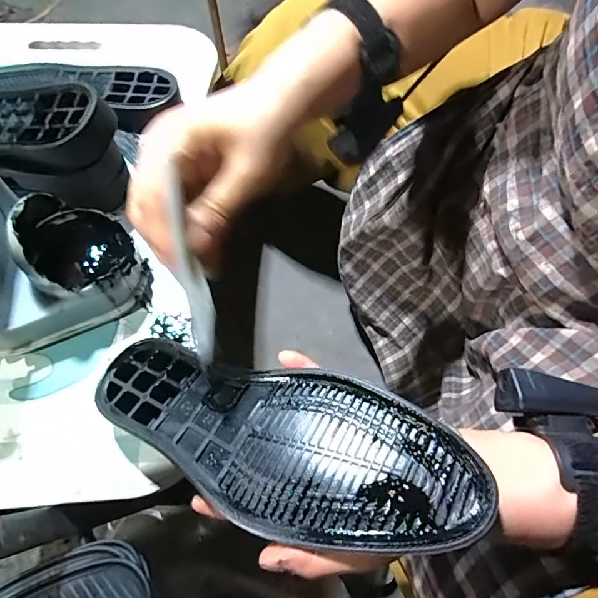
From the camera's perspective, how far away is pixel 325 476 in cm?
24.1

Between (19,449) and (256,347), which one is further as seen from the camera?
(256,347)

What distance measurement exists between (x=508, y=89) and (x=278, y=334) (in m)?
0.499

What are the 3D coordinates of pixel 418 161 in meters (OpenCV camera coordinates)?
(0.134, -0.155, 0.469)

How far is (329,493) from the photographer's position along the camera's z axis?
23.5cm

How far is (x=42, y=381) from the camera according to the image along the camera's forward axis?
1.198 ft

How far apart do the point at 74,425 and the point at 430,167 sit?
434mm

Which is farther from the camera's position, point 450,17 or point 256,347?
point 256,347

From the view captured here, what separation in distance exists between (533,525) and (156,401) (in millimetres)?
260

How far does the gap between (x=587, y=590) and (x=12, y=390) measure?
0.448m

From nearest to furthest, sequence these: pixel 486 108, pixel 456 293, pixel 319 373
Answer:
1. pixel 319 373
2. pixel 486 108
3. pixel 456 293

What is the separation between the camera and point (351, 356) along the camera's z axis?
2.497ft

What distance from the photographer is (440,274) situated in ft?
1.901

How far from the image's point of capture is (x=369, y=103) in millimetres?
320

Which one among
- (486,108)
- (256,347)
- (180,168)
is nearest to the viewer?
(180,168)

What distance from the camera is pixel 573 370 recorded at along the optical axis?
1.131ft

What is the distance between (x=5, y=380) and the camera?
363 millimetres

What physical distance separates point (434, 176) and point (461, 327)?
0.229 m

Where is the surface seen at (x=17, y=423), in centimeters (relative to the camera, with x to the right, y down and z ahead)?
(-23.6, 10.4, 35.0)

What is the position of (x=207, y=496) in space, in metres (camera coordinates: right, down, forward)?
(-0.056, 0.121, 0.254)

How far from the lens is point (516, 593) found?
281mm

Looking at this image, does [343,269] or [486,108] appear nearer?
[486,108]

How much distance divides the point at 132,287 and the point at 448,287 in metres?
0.409
